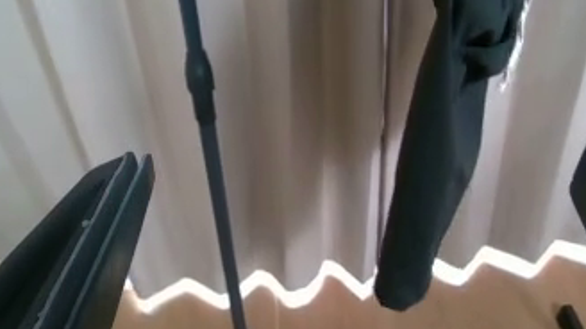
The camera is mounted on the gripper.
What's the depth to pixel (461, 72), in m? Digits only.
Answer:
0.61
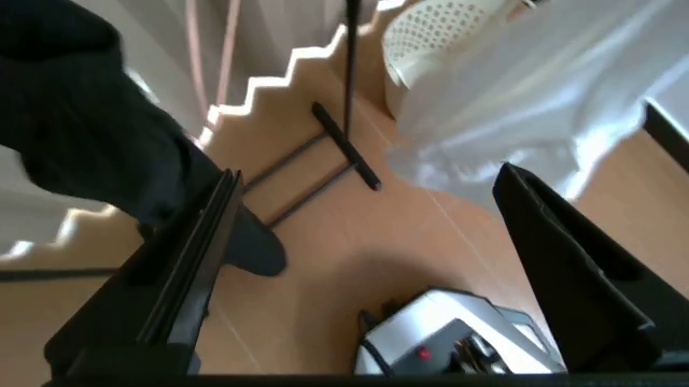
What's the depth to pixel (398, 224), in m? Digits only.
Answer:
1.28
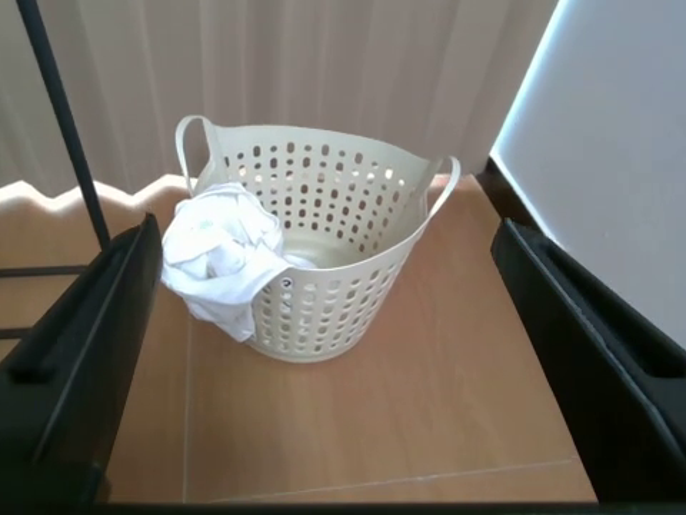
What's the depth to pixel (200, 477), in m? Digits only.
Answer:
0.75
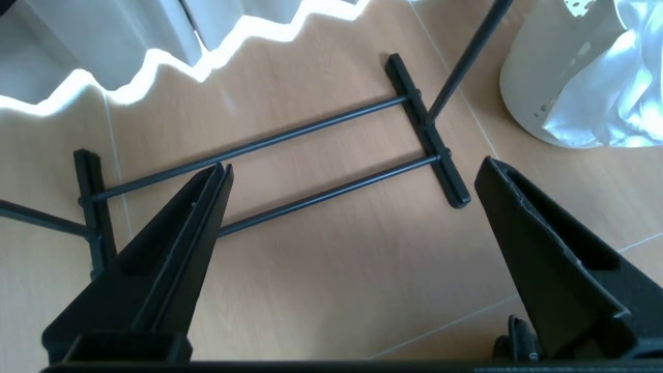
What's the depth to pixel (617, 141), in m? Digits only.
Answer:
0.55
